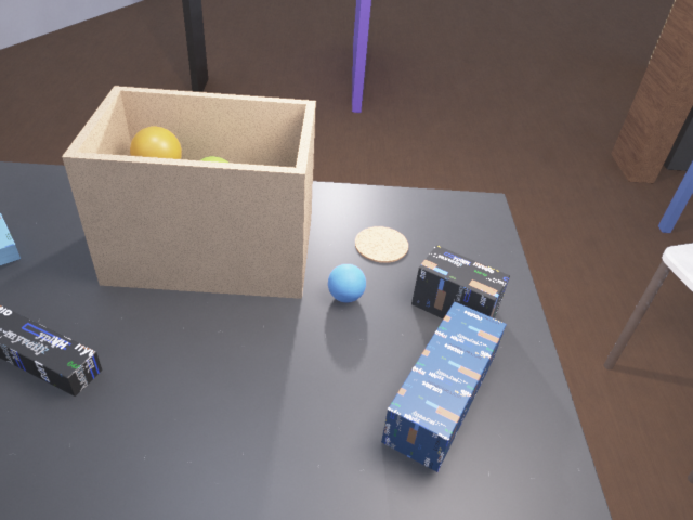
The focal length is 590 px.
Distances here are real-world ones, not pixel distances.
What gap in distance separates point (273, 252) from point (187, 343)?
16.9 centimetres

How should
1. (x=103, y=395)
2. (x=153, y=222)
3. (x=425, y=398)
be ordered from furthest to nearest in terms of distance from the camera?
(x=153, y=222)
(x=103, y=395)
(x=425, y=398)

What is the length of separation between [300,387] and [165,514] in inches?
8.50

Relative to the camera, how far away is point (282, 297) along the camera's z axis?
87.4cm

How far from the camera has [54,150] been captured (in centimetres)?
249.8

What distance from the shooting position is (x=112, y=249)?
82.0cm

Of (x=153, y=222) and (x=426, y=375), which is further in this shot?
(x=153, y=222)

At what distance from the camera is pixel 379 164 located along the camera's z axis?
2590 millimetres

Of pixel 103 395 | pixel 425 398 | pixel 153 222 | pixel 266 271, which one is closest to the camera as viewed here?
pixel 425 398

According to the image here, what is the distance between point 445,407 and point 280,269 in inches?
12.22

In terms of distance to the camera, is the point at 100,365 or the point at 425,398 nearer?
the point at 425,398

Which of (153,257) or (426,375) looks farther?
(153,257)

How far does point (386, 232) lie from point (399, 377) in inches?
11.93

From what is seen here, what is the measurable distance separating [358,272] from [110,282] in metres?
0.365

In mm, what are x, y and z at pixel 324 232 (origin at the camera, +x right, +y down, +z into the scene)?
(-38, -47, 997)

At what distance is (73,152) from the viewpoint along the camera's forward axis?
0.731 meters

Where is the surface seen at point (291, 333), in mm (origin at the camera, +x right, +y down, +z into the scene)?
(-77, 103, 822)

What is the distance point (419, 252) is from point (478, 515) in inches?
17.36

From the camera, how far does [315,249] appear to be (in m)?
0.961

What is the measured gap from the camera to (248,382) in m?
0.754

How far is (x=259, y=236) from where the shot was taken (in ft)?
2.618

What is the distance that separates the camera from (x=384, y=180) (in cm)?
249.5

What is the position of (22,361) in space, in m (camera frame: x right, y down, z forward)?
(-0.404, 0.126, 0.729)
